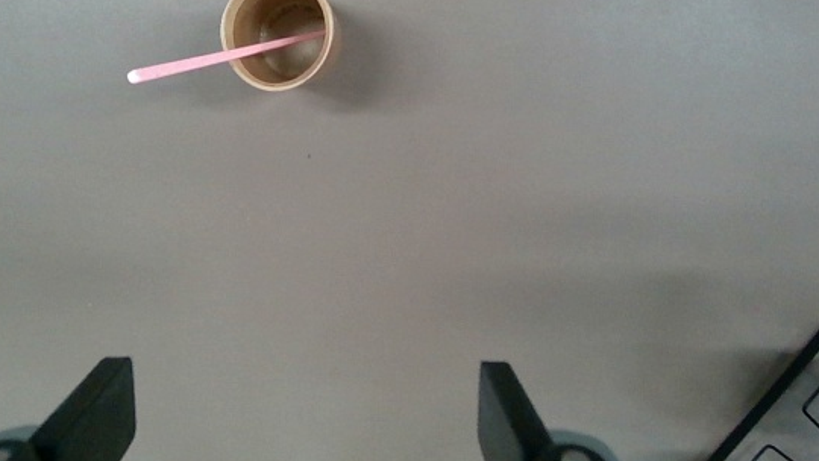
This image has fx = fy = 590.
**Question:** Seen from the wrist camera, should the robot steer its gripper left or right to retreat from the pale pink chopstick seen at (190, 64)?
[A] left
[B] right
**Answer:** B

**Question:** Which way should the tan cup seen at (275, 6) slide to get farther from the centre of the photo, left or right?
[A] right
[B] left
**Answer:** B

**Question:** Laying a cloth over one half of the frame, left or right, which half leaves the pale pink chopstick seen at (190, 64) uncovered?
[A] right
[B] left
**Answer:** A

